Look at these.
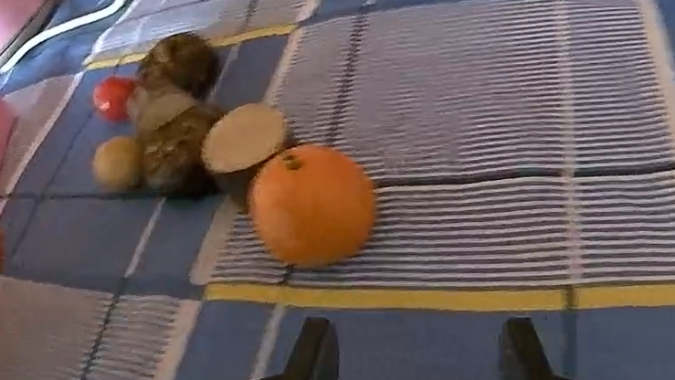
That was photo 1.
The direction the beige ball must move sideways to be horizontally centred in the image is right.
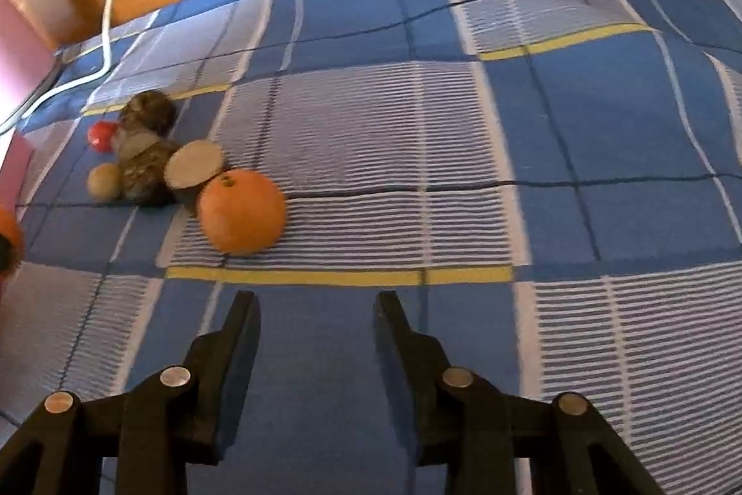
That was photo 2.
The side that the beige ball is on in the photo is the left.
